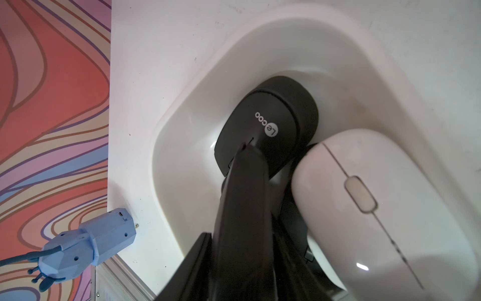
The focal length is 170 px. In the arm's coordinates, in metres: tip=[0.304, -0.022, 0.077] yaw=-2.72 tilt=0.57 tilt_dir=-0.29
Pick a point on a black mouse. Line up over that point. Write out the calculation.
Black mouse: pixel (268, 122)
Going straight down, the gripper lands at: (273, 197)
Offset right in the picture ~ 0.004 m
Offset up in the picture ~ 0.064 m
Picture right, in the arm's axes = (cos(yaw), sin(yaw)) = (cos(-2.72), sin(-2.72)) = (-0.912, -0.409)
Picture up, in the arm's axes = (-sin(yaw), cos(yaw)) = (0.409, -0.912)
Move = offset right * picture right + offset up * picture up = 0.004 * (-0.912, -0.409) + 0.064 * (0.409, -0.912) = (0.023, -0.060) m
Goal = tip + move = (0.304, -0.022) + (0.023, -0.060) = (0.327, -0.082) m
Length of the move = sqrt(0.023**2 + (-0.060)**2) = 0.064 m
Lined up to begin with (within 0.02 m)? 0.064 >= 0.02, so no
